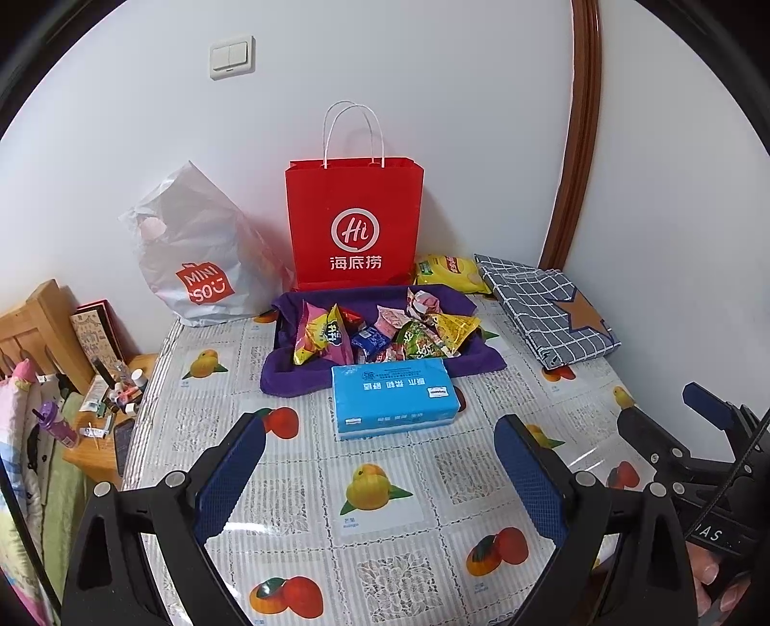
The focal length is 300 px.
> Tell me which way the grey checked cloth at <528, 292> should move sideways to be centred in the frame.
left
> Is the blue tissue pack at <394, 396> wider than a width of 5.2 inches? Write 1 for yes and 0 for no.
0
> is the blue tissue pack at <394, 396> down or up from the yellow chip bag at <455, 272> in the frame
down
